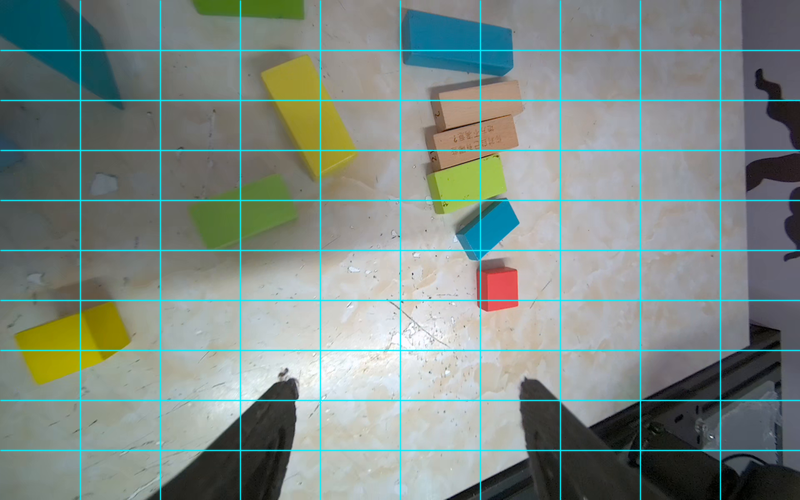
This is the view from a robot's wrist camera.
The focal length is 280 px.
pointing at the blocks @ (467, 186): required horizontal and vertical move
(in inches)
2.0in to the right, then 1.0in up
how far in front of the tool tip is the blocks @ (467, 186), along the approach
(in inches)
5.8in
